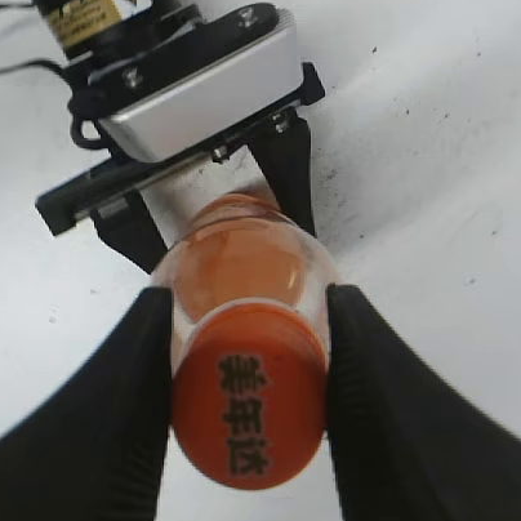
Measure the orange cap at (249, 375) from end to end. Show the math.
Physical size: about 2.9 cm
Edge pixels: (249, 303), (249, 488)
Size in the image = 488 - 303 = 185 px
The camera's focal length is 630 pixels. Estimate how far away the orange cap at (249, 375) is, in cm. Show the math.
Depth = focal length * physical size / size in the image = 630 * 2.9 / 185 = 9.9 cm
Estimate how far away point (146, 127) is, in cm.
19.4
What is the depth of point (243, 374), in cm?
10.3
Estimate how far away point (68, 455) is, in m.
0.070
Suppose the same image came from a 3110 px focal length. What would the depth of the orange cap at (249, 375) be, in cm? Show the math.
Depth = focal length * physical size / size in the image = 3110 * 2.9 / 185 = 48.8 cm
